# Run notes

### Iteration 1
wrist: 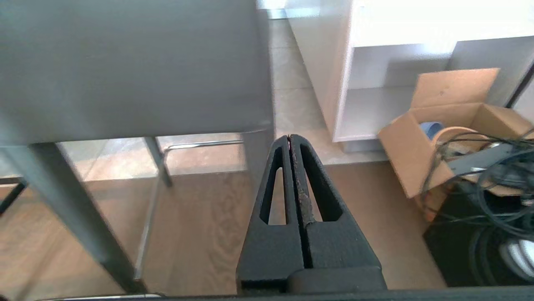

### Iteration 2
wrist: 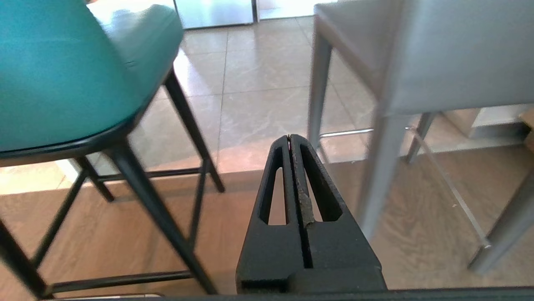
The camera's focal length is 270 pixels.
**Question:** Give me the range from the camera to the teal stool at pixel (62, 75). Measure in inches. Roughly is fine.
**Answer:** About 10 in

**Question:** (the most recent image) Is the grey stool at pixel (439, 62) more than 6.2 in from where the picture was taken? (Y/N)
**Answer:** Y

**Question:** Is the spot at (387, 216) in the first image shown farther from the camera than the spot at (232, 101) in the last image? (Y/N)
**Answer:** N

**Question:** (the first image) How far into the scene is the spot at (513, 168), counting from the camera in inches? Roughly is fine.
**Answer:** About 22 in

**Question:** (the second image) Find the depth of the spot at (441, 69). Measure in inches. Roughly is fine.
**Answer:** About 13 in

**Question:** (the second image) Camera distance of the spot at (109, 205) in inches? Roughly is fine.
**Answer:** About 37 in

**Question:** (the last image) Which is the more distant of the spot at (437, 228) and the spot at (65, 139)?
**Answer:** The spot at (437, 228)

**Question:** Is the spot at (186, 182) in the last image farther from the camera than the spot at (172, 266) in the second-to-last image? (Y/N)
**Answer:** Y

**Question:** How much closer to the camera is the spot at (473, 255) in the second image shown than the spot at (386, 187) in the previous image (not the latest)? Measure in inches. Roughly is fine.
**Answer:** 7 in

